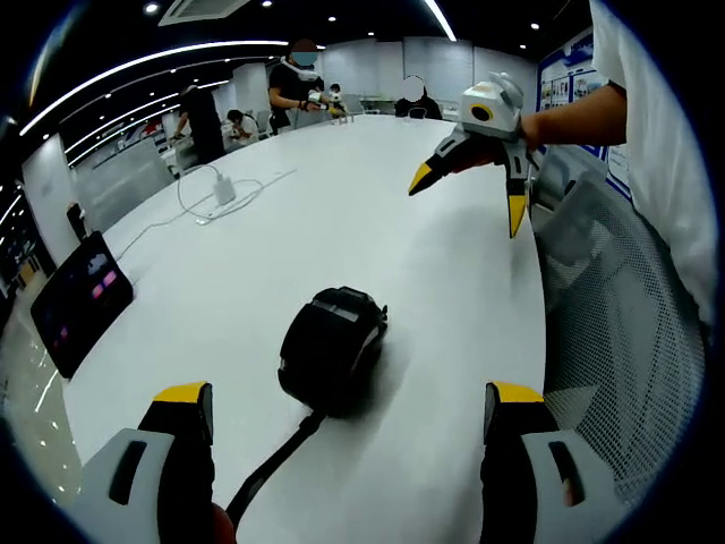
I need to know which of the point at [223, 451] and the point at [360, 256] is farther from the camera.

The point at [360, 256].

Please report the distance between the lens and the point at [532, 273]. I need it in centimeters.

26.9 centimetres.

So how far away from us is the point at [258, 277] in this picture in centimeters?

29.7 centimetres.

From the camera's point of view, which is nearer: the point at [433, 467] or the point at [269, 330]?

The point at [433, 467].

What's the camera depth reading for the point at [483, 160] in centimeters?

27.4 centimetres.

